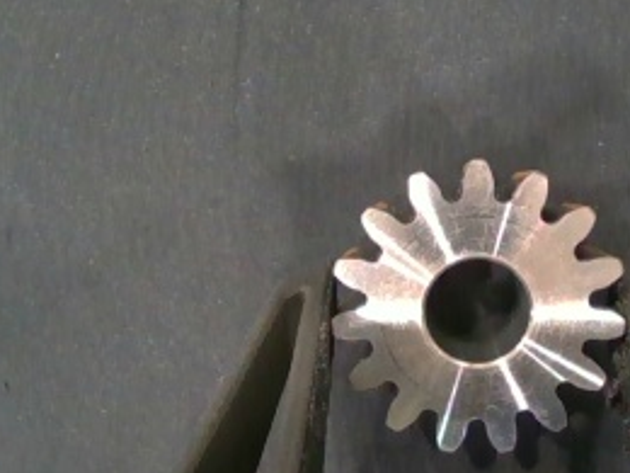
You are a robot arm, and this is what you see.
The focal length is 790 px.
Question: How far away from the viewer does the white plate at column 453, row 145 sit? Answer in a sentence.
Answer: I can't tell, because I don't see any white plate.

Question: How far apart are the spot at column 168, row 204 and the spot at column 134, row 37 in real space, point to point? Answer in a sentence.
Answer: The distance of the spot at column 168, row 204 from the spot at column 134, row 37 is about 0.028 m.

Question: Find a small silvery metal spur gear and give the pixel.
Answer: column 476, row 314

Question: Give me the depth of the spot at column 81, row 333. Answer in a sentence.
Answer: The camera sees the spot at column 81, row 333 at a depth of 0.145 m.

